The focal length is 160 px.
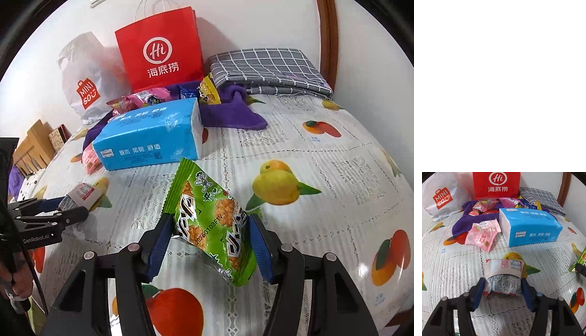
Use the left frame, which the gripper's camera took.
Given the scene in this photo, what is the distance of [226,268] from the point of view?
0.287 feet

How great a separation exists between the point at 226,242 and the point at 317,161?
163 millimetres

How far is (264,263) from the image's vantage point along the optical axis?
69 mm

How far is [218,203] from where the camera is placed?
0.106 metres

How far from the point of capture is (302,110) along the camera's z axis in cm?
27.8

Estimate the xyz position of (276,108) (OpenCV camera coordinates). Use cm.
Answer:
(13.6, -14.0, 28.9)

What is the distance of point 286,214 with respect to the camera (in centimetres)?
13.4

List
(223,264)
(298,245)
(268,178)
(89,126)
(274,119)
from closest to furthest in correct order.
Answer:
1. (223,264)
2. (298,245)
3. (268,178)
4. (274,119)
5. (89,126)

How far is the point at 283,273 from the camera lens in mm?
57

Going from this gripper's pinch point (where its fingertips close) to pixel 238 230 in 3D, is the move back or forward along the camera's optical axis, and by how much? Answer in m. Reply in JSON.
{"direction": "back", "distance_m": 0.027}

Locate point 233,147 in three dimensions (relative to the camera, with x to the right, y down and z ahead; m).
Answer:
(0.031, -0.038, 0.214)

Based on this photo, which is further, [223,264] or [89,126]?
[89,126]

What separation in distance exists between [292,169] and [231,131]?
11.5cm

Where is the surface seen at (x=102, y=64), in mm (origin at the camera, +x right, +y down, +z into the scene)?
(-330, -337, 307)

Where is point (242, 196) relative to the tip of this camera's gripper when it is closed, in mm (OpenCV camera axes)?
(31, -15, 26)

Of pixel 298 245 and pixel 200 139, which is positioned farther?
pixel 200 139

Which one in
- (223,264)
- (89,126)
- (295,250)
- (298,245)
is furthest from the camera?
(89,126)

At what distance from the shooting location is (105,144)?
18.5cm

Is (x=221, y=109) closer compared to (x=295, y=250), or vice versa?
(x=295, y=250)

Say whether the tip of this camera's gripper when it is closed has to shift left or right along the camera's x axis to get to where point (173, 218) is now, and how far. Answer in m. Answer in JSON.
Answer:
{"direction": "left", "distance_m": 0.027}

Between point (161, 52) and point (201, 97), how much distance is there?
0.731 ft

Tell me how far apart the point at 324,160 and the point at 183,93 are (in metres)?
0.273

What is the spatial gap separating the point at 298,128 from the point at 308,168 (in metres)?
0.100

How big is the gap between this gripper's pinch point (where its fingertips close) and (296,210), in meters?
0.081

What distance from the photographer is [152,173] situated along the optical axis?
0.199m

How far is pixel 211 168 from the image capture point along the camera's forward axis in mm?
192
